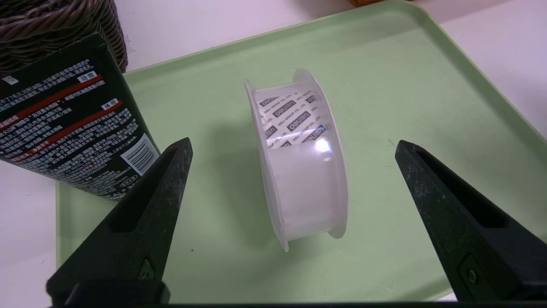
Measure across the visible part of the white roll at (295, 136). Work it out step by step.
Real size ≈ 7.9 cm
Edge pixels: (285, 84), (316, 233)
Size in pixels = sqrt((316 - 285)^2 + (233 - 84)^2) = 152 px
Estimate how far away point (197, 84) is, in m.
0.270
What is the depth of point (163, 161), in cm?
10.3
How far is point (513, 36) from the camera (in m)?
0.289
